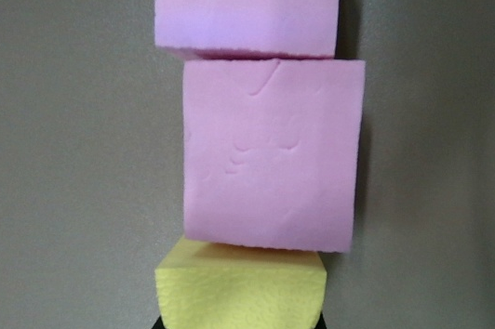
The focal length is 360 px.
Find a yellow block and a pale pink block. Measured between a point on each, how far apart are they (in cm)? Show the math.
Yellow block: at (241, 307), depth ~ 12.4 cm
Pale pink block: at (273, 125), depth ~ 11.9 cm
Difference across the image ~ 6.2 cm
Depth difference = 12.4 - 11.9 = 0.5 cm
Distance = sqrt(difference across the image**2 + depth difference**2) = sqrt(6.2**2 + 0.5**2) = 6.2 cm
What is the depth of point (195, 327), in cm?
12.5
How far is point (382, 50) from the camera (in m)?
0.166
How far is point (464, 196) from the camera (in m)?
0.178
